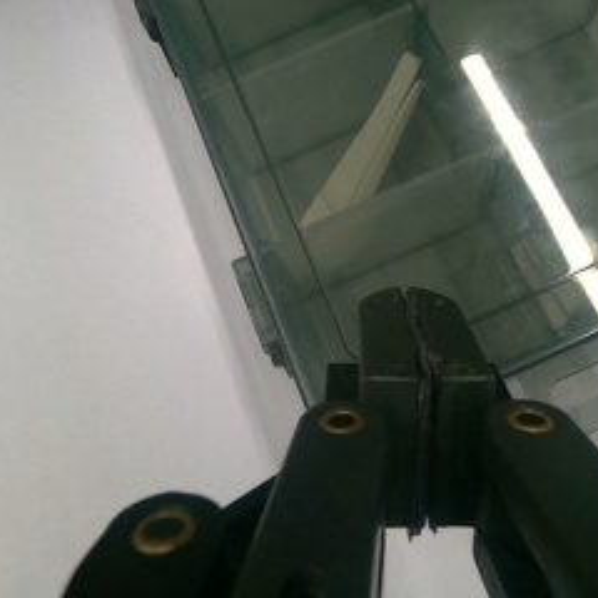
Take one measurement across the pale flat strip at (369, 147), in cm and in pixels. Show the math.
Physical span ≈ 1.2 cm
Edges: (354, 137), (390, 160)
Apparent span = √((390 − 354)² + (160 − 137)²) = 43 px
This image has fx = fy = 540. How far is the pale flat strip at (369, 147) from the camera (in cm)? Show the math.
Depth = focal length × physical span / apparent span = 540 × 1.2 / 43 = 15.1 cm
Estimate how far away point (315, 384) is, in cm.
9.6
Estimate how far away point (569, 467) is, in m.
0.062
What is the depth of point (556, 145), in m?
0.141
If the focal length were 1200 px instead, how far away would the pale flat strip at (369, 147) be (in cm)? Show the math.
Depth = focal length × physical span / apparent span = 1200 × 1.2 / 43 = 33.5 cm
